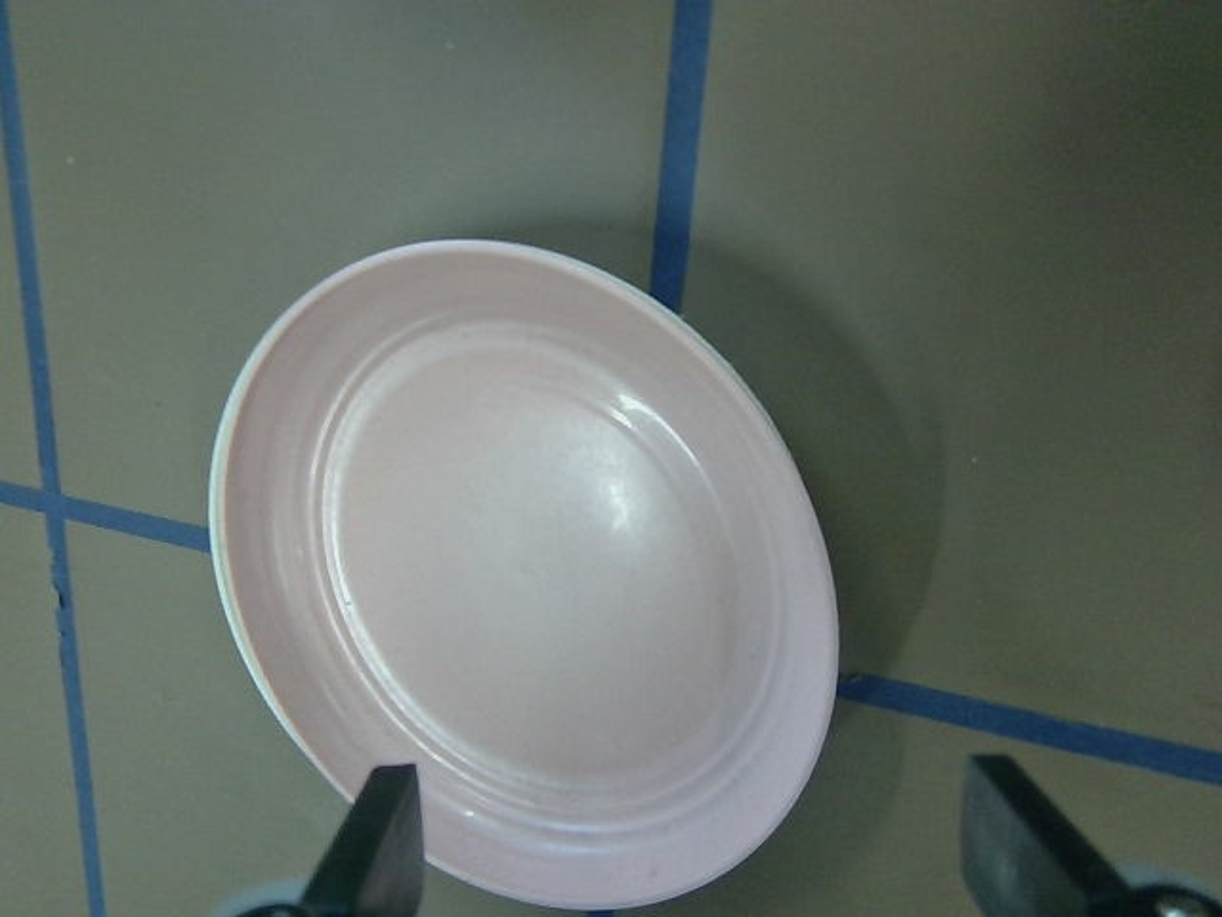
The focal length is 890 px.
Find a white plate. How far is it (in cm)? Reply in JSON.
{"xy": [520, 554], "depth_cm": 28.1}
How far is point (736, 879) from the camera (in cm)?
29.4
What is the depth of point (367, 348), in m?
0.269
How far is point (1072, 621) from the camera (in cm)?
23.8
